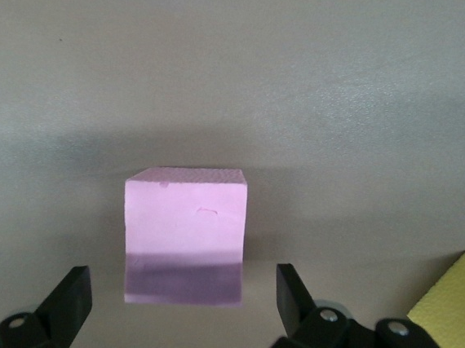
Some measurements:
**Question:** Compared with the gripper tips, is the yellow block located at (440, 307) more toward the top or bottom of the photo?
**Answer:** The yellow block located at (440, 307) is closer to the bottom edge than the gripper tips.

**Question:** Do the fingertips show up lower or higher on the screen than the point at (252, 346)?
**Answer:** In the picture, the fingertips appear higher than the point at (252, 346).

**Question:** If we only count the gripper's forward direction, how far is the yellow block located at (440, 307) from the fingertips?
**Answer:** The yellow block located at (440, 307): 2.3 centimeters.

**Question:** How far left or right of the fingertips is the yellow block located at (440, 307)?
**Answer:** 15.5 centimeters to the right.

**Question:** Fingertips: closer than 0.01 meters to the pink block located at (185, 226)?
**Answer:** No

